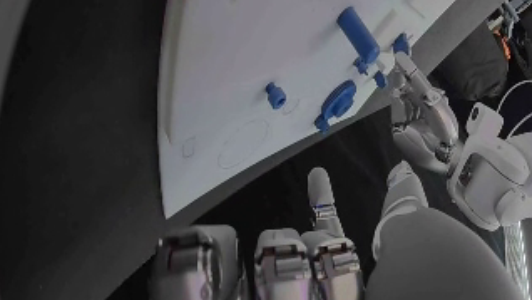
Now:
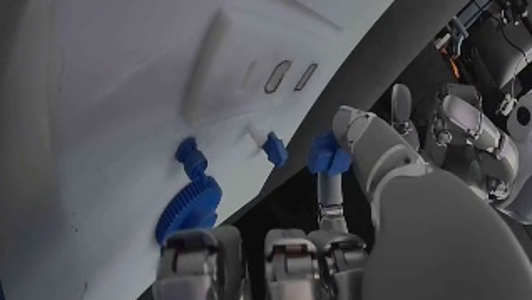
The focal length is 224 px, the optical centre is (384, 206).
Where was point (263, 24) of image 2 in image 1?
[402, 16]
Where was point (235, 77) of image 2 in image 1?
[388, 34]
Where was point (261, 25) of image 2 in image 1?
[402, 16]
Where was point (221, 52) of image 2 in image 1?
[390, 24]
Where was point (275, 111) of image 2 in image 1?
[387, 56]
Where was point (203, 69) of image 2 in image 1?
[382, 28]
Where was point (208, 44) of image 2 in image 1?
[386, 20]
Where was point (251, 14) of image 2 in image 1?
[400, 12]
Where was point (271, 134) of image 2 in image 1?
[380, 70]
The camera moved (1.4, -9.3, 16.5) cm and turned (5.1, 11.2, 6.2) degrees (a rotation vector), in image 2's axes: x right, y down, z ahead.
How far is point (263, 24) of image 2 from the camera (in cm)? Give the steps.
In image 1: (402, 16)
Lens distortion: too large to triangulate
Depth ≈ 8.6 cm
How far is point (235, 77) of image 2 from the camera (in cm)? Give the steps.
In image 1: (388, 34)
Lens distortion: too large to triangulate
Depth ≈ 9.2 cm
